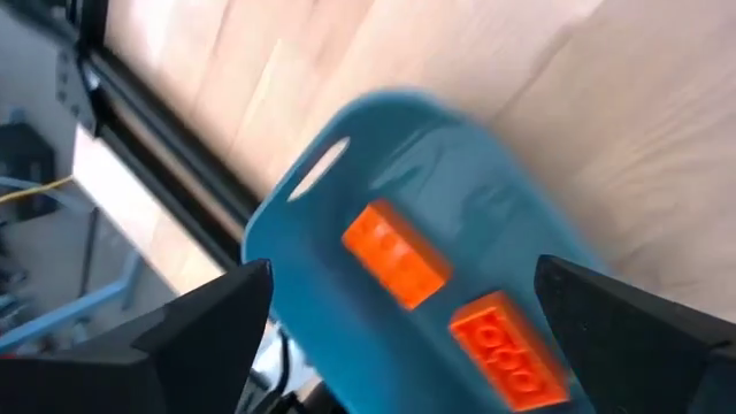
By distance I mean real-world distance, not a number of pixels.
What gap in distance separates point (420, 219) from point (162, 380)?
18.1 centimetres

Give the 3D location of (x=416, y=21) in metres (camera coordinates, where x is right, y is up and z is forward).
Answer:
(0.024, 0.100, 0.195)

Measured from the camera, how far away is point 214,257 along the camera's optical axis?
0.310m

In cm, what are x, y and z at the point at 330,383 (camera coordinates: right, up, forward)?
(-2.3, -9.7, 20.8)

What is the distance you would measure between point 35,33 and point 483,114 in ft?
1.172

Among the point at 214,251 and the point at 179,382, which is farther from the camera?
the point at 214,251

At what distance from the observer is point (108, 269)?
241.5 centimetres

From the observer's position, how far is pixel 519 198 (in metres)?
0.199

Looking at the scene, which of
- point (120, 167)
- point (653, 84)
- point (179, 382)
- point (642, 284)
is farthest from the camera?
point (120, 167)

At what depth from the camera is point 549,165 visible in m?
0.189

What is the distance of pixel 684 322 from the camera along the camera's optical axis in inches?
2.53

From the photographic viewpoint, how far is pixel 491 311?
7.96 inches

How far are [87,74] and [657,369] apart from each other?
1.328 ft

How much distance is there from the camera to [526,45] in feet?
0.578

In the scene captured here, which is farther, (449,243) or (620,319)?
(449,243)

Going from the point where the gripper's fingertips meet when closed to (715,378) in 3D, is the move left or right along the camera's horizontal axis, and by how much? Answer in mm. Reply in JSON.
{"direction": "right", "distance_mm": 42}

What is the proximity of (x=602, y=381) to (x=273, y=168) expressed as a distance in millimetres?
241

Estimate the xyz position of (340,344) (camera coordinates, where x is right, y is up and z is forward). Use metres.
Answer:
(-0.018, -0.080, 0.222)

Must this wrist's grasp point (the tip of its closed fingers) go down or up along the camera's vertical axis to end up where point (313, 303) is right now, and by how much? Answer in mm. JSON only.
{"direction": "down", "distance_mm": 35}

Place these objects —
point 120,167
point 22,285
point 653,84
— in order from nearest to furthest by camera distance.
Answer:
1. point 653,84
2. point 120,167
3. point 22,285

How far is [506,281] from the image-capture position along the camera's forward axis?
216mm

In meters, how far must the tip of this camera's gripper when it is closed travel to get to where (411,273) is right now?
0.117

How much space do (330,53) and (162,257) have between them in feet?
0.934

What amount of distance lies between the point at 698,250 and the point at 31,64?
9.030 feet

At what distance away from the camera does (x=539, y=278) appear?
10.4 cm

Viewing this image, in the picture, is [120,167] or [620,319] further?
[120,167]

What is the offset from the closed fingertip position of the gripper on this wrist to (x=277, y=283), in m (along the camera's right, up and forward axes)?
(-0.061, -0.021, 0.093)
